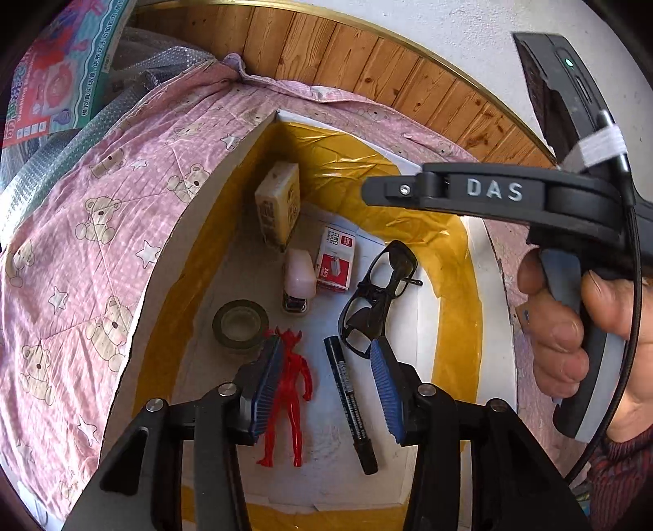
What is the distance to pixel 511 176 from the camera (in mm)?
61

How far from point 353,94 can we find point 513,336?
0.528 meters

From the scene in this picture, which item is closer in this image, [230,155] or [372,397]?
[230,155]

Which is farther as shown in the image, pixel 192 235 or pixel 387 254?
pixel 387 254

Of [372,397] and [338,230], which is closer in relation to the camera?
[372,397]

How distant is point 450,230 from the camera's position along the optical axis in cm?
25.7

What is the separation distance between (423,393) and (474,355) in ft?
0.442

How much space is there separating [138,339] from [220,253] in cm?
12.6

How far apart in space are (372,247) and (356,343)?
129 millimetres

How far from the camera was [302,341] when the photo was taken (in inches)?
8.63

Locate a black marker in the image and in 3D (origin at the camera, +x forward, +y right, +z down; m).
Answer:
(352,400), at (0.196, 0.022, 0.106)

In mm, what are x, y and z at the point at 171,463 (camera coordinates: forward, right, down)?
(49, -47, 56)

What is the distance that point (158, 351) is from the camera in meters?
0.116

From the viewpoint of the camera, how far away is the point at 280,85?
0.413m

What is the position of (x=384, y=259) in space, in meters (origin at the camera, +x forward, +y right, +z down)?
(0.286, 0.067, -0.020)

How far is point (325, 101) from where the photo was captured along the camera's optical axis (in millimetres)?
435

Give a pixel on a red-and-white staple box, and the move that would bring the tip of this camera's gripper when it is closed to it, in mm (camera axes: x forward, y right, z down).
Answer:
(337, 259), offset (128, 12, -53)

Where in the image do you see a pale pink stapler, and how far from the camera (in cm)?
(299, 282), 20.5 cm

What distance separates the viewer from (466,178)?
7.4 cm

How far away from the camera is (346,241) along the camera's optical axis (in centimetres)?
27.5

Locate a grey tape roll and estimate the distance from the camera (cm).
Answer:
[240,325], 19.9 cm
